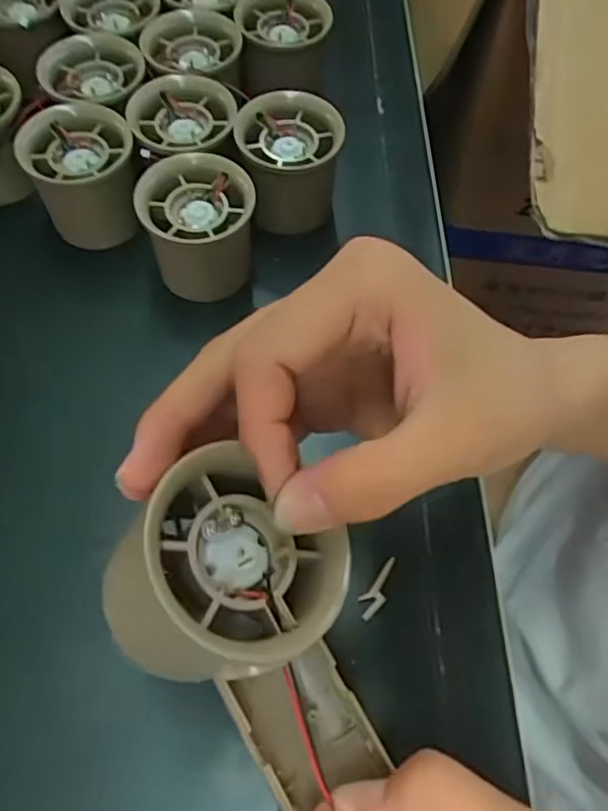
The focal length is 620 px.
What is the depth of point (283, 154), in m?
0.317
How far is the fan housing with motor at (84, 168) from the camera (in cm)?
33.7
